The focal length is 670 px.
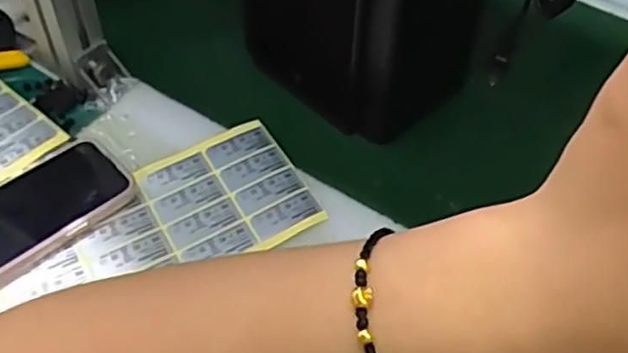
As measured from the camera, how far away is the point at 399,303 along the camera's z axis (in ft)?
0.675

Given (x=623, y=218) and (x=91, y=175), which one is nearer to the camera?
(x=623, y=218)

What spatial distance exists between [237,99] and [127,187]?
16.6 centimetres

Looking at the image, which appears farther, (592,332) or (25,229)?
(25,229)

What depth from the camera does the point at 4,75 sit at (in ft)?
2.067

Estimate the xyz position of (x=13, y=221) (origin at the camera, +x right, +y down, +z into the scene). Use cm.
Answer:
(-21.8, 3.1, 52.0)

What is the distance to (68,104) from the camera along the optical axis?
616 mm

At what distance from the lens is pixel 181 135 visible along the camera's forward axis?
0.578m

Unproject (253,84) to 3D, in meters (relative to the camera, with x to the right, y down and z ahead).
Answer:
(-0.057, -0.090, 0.651)

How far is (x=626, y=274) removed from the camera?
167mm

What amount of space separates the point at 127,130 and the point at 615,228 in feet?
1.576

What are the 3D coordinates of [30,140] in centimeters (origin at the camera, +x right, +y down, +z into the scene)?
(-23.2, -3.2, 57.9)

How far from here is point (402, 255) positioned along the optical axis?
217 mm

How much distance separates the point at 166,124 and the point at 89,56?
98 mm

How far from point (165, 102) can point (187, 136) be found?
4.4 centimetres

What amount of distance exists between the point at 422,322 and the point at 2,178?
44.3cm

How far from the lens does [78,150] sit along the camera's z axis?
0.555m

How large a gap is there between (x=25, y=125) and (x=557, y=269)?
513 mm

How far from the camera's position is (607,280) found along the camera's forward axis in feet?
0.563

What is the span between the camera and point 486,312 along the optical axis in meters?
0.193

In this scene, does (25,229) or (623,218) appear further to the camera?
(25,229)
